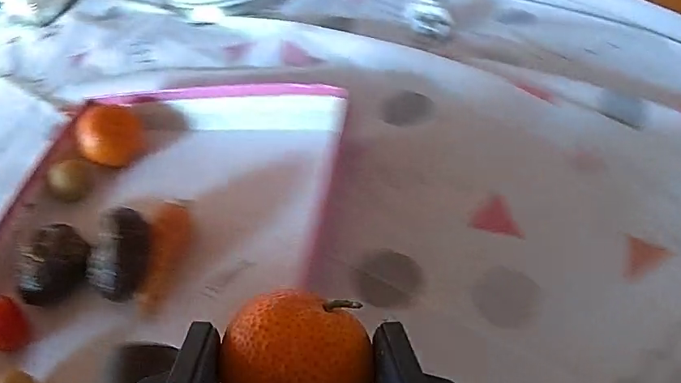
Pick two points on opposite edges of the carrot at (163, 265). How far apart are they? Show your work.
True size ≈ 5.5 cm
Edge pixels: (155, 310), (176, 201)
Size in the image = √((176 − 155)² + (310 − 201)²) = 111 px
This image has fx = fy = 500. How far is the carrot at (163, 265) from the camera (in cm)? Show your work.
Depth = focal length × true size ÷ size in the image = 500 × 5.5 ÷ 111 = 24.8 cm
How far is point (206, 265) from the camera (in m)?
0.242
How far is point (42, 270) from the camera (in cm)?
22.9
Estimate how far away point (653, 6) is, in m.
0.287
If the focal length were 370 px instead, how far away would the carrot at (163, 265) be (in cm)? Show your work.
Depth = focal length × true size ÷ size in the image = 370 × 5.5 ÷ 111 = 18.3 cm
